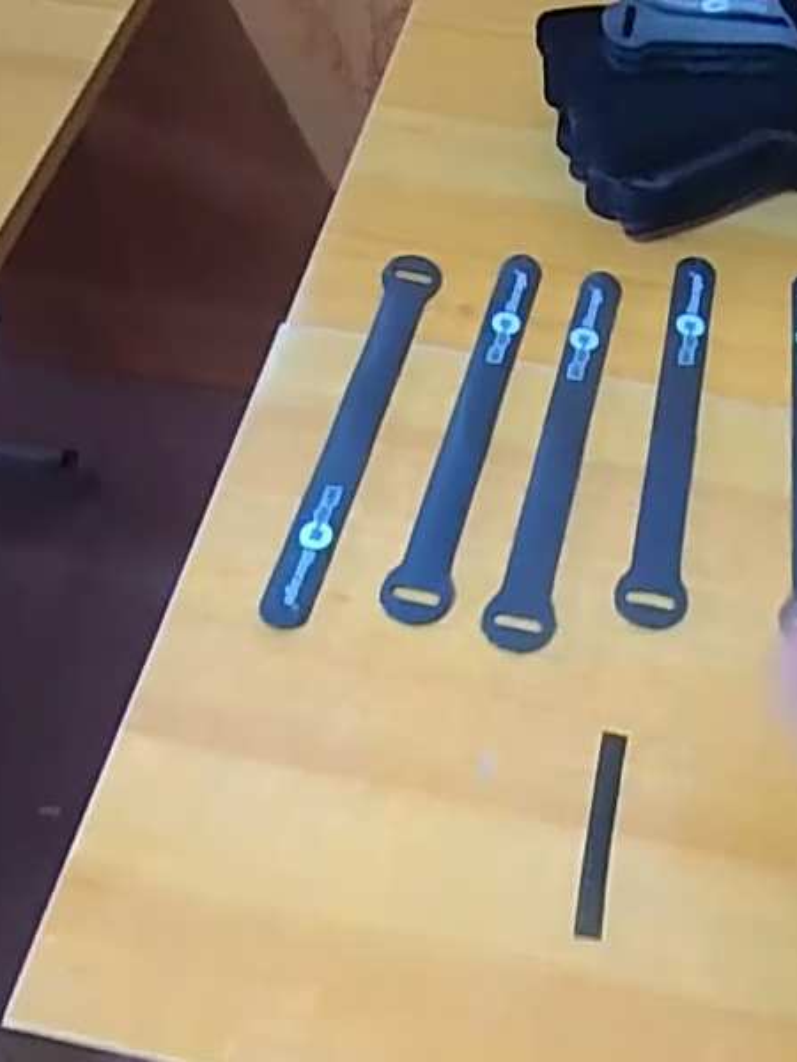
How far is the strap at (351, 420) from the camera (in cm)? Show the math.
Endpoints: (420, 256), (274, 628)
Real span ≈ 17.4 cm
Span in pixels = √((420 − 274)² + (628 − 256)²) = 400 px
Focal length ≈ 990 px
Distance from the camera = focal length × real span / span in pixels = 990 × 17.4 / 400 = 43.1 cm
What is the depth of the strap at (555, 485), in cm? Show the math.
Endpoints: (619, 284), (510, 652)
Real span ≈ 16.5 cm
Span in pixels = √((619 − 510)² + (652 − 284)²) = 384 px
Distance from the camera = focal length × real span / span in pixels = 990 × 16.5 / 384 = 42.5 cm
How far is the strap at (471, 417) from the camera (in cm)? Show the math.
Endpoints: (536, 260), (401, 624)
Real span ≈ 16.9 cm
Span in pixels = √((536 − 401)² + (624 − 260)²) = 388 px
Distance from the camera = focal length × real span / span in pixels = 990 × 16.9 / 388 = 43.1 cm
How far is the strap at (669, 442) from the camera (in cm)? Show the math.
Endpoints: (678, 263), (648, 628)
Real span ≈ 16.1 cm
Span in pixels = √((678 − 648)² + (628 − 263)²) = 366 px
Distance from the camera = focal length × real span / span in pixels = 990 × 16.1 / 366 = 43.5 cm
